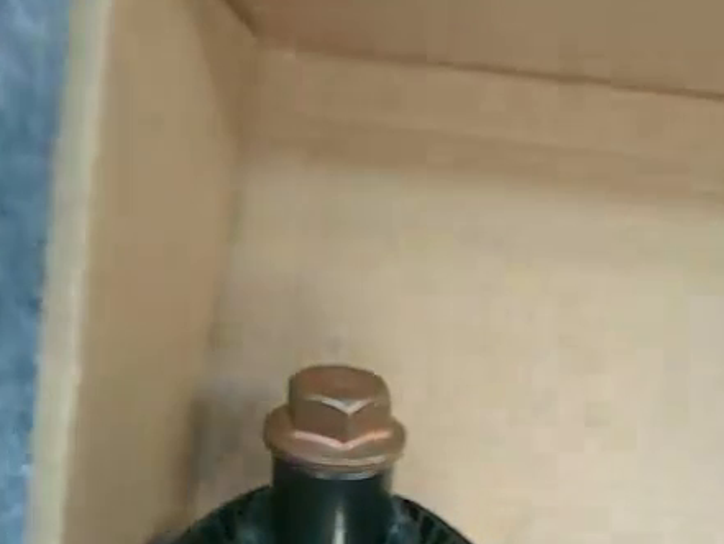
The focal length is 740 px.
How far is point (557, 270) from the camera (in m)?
0.133
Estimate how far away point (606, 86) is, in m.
0.128
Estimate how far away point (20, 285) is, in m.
0.131
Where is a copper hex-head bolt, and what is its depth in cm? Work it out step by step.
Position in the image: (335, 424)
Opposite edges: (268, 419), (393, 419)
Size in pixels = 393 - 268 = 125 px
Actual size ≈ 1.8 cm
Distance from the camera = focal length × actual size / size in pixels = 740 × 1.8 / 125 = 10.7 cm
